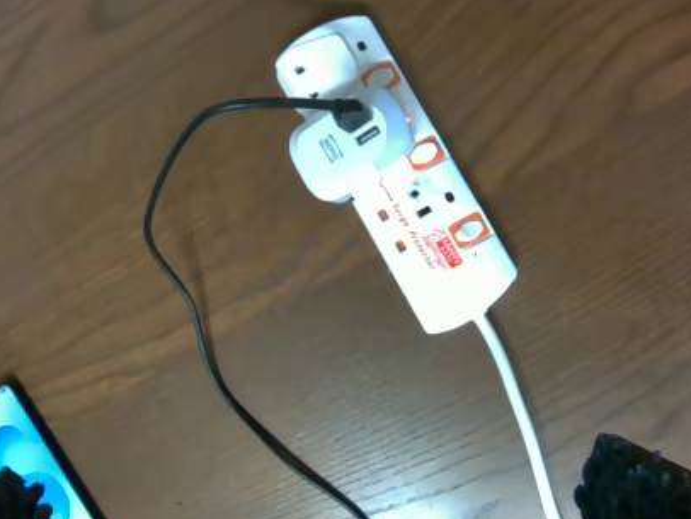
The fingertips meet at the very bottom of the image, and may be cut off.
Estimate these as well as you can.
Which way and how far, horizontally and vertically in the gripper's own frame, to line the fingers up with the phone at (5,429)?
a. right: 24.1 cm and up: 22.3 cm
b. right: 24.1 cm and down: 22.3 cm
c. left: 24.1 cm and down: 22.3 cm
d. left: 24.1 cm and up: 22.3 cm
c
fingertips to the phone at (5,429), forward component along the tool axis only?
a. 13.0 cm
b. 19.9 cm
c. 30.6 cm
c
